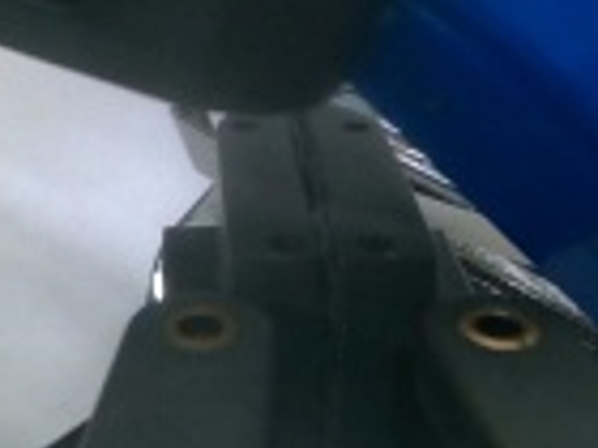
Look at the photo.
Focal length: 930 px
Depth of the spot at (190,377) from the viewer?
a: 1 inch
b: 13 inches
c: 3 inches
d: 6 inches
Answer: c
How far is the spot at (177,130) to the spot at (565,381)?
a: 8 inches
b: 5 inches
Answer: b
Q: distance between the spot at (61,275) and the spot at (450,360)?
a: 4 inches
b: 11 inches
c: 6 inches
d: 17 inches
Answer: a
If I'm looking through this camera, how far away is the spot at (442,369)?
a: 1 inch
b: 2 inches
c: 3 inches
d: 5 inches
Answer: c
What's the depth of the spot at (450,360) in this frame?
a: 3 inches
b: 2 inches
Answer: a
